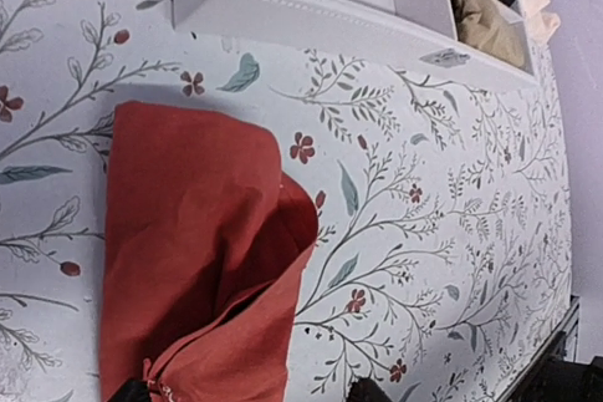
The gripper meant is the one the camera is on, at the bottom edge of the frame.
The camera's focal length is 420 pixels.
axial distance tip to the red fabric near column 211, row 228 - 8.2 cm.
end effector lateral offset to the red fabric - Left by 1.5 cm.
